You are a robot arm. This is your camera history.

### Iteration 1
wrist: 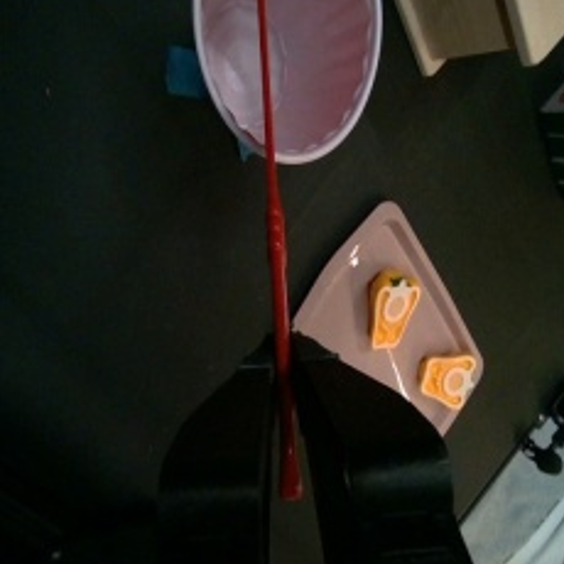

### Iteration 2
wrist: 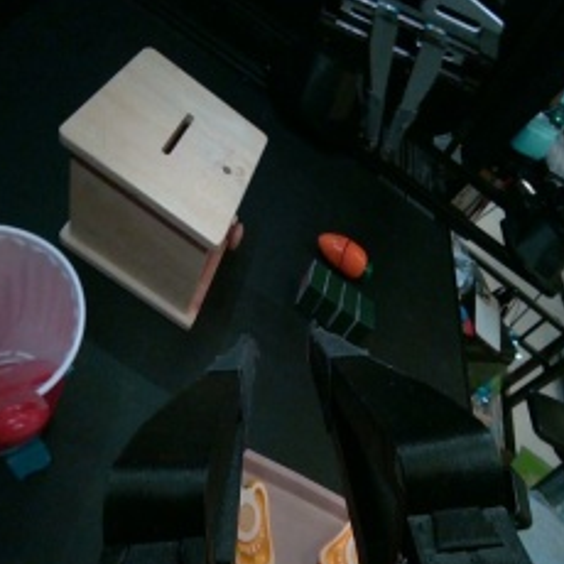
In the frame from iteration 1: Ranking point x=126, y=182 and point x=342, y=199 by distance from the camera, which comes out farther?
Point x=342, y=199
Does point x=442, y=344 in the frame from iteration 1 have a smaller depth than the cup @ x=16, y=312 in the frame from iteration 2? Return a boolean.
False
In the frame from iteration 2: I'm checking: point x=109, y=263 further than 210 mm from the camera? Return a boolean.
True
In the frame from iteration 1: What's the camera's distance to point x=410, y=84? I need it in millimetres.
About 309 mm
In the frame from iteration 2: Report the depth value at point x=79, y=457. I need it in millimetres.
About 279 mm
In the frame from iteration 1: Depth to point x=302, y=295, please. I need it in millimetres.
About 326 mm
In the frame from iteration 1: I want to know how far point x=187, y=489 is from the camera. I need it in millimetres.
About 69 mm
